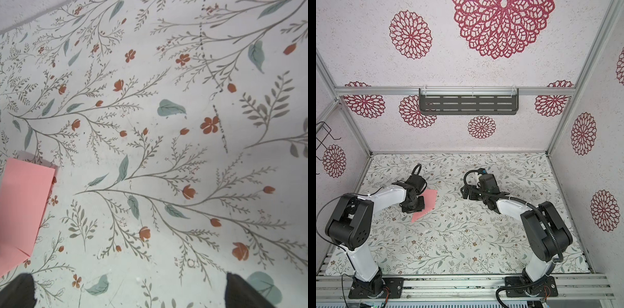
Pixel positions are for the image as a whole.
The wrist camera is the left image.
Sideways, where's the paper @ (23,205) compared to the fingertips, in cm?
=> It's 14.2cm left.
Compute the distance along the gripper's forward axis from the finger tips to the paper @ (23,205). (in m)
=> Estimated 0.172m.
